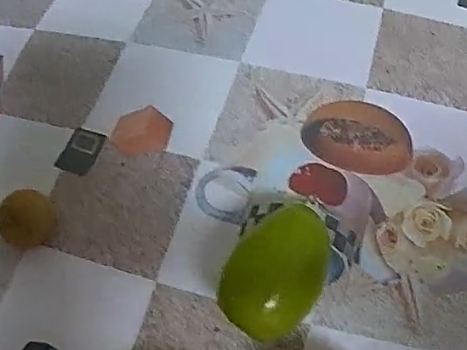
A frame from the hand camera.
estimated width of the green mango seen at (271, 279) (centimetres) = 3.5
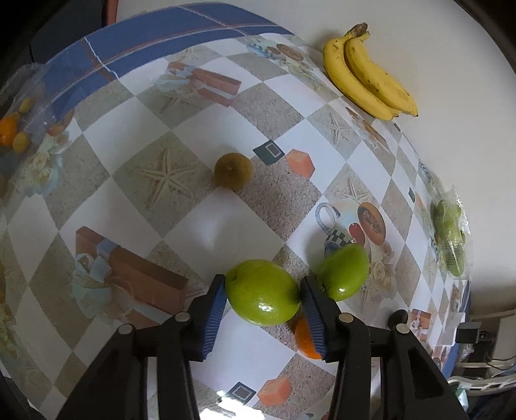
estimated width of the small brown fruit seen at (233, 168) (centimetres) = 2.7
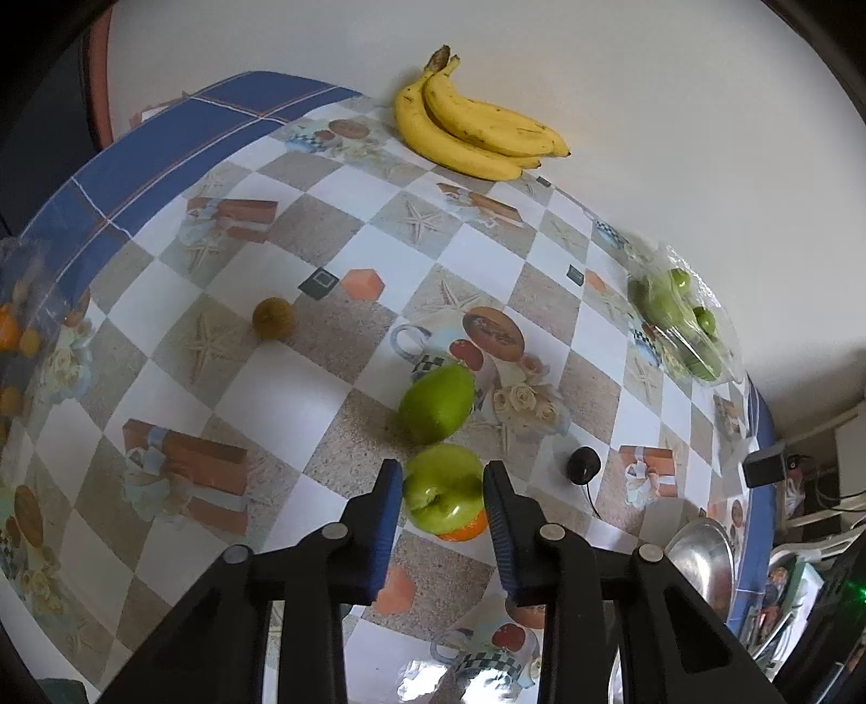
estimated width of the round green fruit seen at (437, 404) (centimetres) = 3.5
